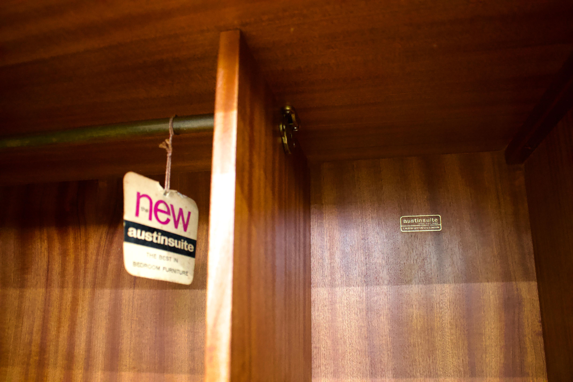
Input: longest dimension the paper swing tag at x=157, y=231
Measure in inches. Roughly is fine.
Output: roughly 4 inches
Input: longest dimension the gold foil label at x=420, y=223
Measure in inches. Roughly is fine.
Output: roughly 2 inches
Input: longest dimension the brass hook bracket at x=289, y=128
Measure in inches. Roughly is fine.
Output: roughly 2 inches
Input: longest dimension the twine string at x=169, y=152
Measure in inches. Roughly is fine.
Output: roughly 3 inches
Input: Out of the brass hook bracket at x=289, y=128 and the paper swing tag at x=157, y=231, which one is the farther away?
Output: the brass hook bracket
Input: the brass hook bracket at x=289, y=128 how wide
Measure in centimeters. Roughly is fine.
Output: roughly 2 centimeters
